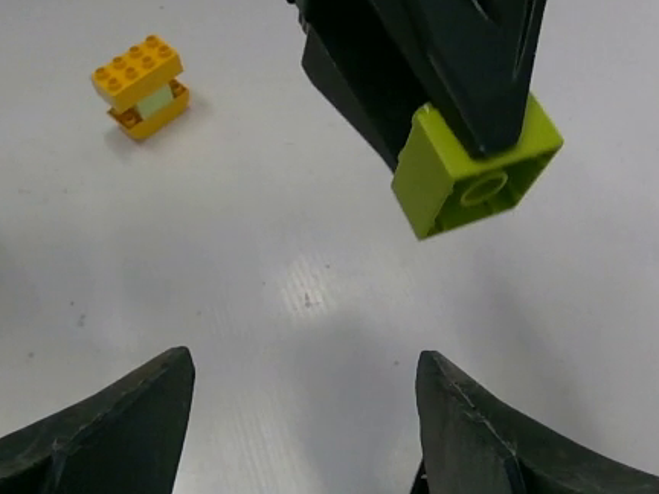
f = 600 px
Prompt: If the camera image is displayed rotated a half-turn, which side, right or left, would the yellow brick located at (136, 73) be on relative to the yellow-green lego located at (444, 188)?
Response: Right.

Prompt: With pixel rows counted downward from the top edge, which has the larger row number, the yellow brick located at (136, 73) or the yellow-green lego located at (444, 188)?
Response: The yellow-green lego.

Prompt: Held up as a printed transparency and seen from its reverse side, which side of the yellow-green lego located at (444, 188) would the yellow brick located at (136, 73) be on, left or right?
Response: Right.

